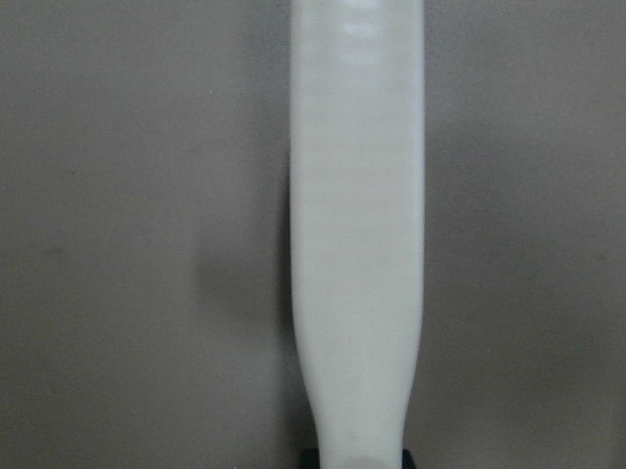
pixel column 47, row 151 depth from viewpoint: 23.3 cm
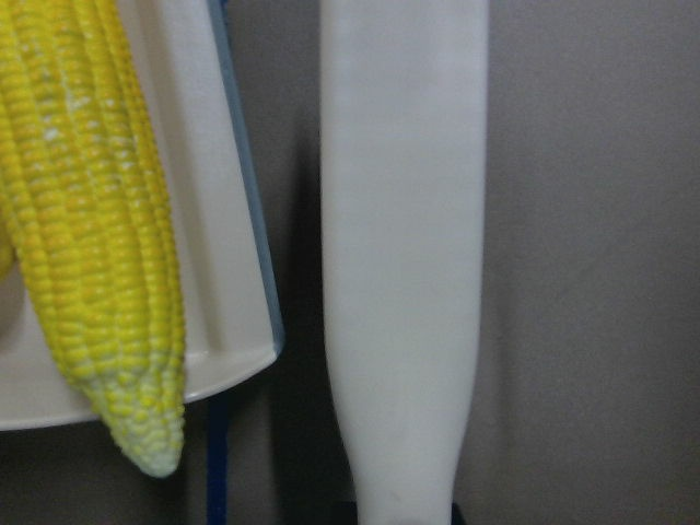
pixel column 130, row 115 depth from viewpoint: 15.4 cm
